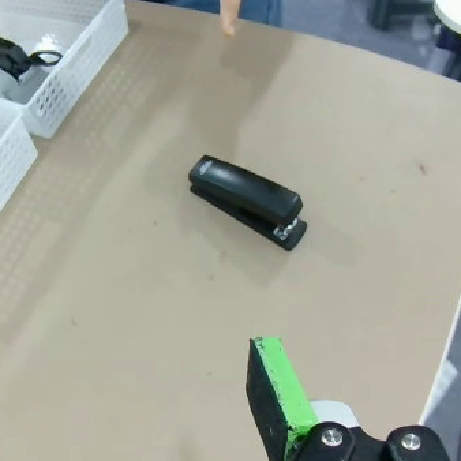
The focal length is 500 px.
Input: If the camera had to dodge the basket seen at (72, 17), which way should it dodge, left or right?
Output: Right
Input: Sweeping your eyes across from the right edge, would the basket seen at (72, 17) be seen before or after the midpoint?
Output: After
